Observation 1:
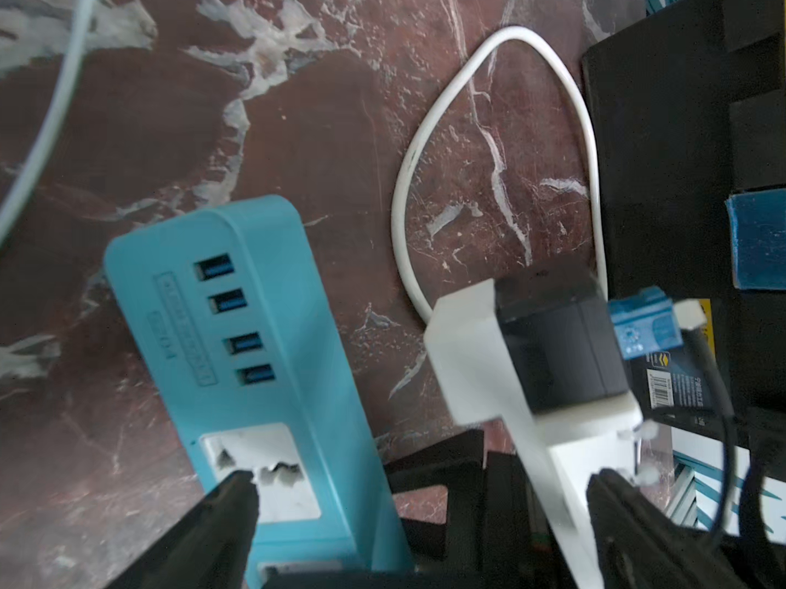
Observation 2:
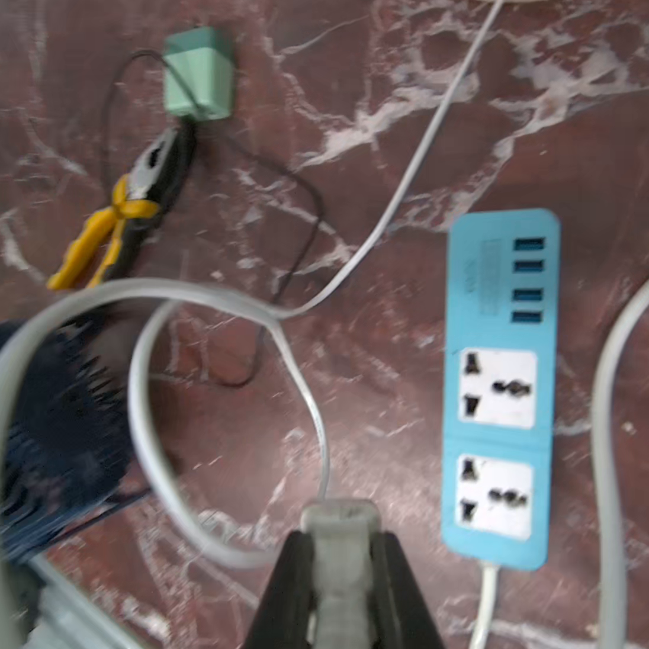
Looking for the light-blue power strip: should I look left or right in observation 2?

right

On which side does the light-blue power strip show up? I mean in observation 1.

left

